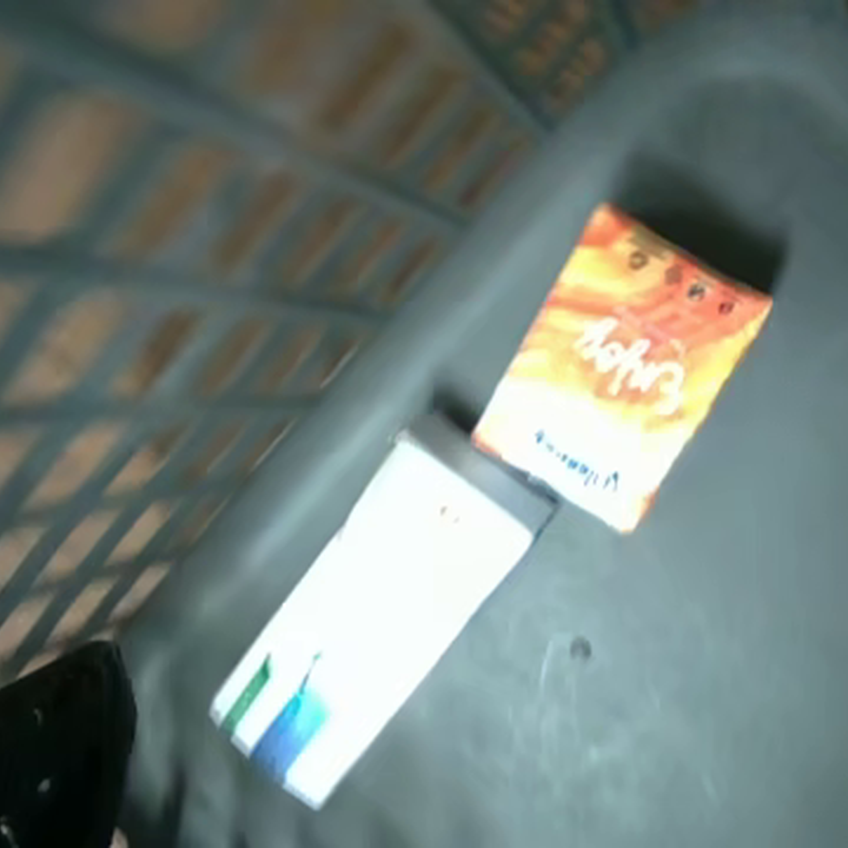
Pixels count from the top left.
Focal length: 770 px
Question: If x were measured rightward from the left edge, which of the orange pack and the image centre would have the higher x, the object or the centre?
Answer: the object

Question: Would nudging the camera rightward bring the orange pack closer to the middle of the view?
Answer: yes

